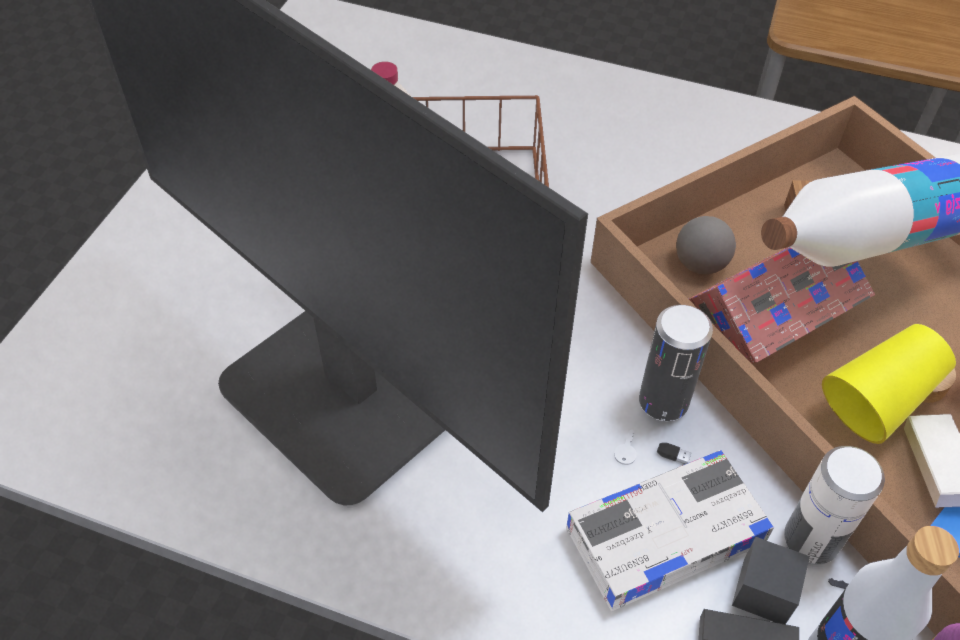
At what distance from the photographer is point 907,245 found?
1.01m

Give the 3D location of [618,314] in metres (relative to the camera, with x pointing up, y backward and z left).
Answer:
(0.006, -1.109, -0.156)

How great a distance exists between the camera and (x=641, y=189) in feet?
4.04

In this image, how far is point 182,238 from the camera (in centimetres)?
117.5

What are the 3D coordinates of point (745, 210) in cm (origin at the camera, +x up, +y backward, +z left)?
(13.4, -120.7, -32.6)

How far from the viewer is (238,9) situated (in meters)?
0.68

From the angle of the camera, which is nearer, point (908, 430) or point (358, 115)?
point (358, 115)

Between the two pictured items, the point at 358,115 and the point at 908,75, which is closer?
the point at 358,115

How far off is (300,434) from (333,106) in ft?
1.41

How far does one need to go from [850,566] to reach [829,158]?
0.57m

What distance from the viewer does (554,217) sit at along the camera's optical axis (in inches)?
21.86

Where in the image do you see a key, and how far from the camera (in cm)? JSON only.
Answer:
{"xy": [626, 451], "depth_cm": 99.6}

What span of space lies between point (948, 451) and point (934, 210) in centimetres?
24.3

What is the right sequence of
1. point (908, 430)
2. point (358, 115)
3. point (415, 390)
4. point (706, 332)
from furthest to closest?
point (908, 430) > point (706, 332) > point (415, 390) > point (358, 115)

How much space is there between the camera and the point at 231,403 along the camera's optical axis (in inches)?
40.35

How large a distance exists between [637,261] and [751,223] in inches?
8.44

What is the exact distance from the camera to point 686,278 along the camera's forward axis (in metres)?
1.14

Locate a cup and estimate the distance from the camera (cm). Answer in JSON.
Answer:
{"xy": [888, 382], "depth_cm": 95.0}

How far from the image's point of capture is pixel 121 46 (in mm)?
885
